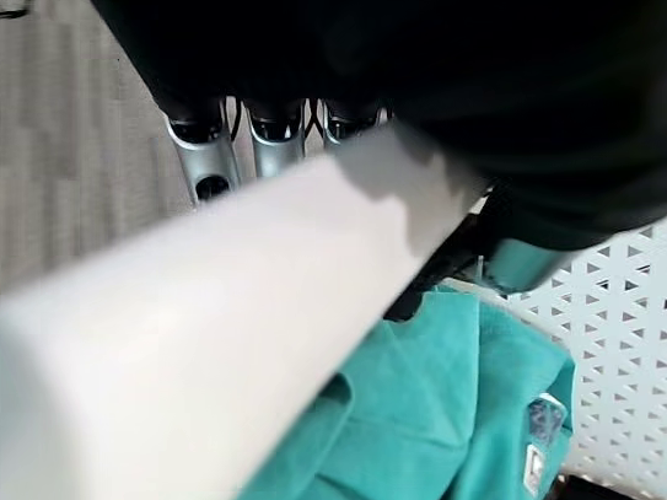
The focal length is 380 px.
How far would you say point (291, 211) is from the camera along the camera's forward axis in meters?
0.063

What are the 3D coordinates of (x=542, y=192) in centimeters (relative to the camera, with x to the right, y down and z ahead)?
(3.6, -1.0, 6.8)

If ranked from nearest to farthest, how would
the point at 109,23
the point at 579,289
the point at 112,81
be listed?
1. the point at 109,23
2. the point at 579,289
3. the point at 112,81

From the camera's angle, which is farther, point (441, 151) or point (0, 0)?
point (0, 0)

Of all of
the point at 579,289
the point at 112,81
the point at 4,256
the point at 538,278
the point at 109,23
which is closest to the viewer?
the point at 109,23

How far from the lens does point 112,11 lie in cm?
6.1

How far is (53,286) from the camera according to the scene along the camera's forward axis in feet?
0.154

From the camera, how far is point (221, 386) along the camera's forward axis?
51mm

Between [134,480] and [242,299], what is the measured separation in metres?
0.024

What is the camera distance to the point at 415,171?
0.247 ft

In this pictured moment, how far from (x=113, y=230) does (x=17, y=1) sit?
475 millimetres

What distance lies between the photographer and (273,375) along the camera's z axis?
0.184ft

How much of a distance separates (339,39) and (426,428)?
130 millimetres

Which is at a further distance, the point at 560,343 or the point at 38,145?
the point at 38,145

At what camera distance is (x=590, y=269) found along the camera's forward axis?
199 millimetres

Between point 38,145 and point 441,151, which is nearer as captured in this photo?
point 441,151

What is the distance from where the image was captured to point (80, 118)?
27.85 inches

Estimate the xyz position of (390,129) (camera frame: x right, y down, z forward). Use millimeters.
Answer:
(11, -23, 76)

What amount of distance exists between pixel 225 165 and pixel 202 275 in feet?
0.221

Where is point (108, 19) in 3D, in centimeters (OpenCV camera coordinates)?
(-3.7, -3.8, 6.3)

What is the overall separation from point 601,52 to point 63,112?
85.9cm

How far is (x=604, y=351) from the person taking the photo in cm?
21.5
